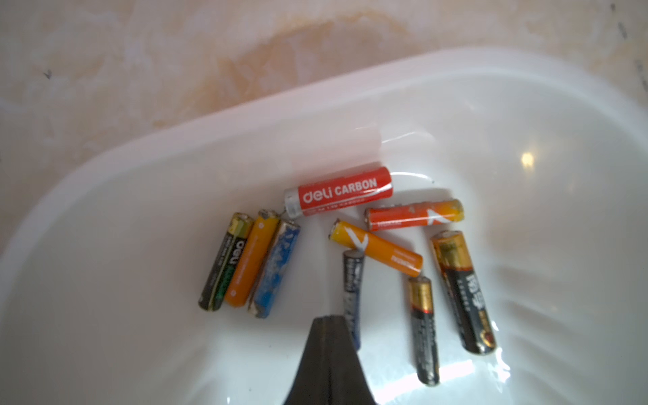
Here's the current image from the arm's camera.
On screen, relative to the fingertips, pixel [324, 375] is lower.
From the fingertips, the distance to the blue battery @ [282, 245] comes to 38 mm.
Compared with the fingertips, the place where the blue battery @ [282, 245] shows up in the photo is higher.
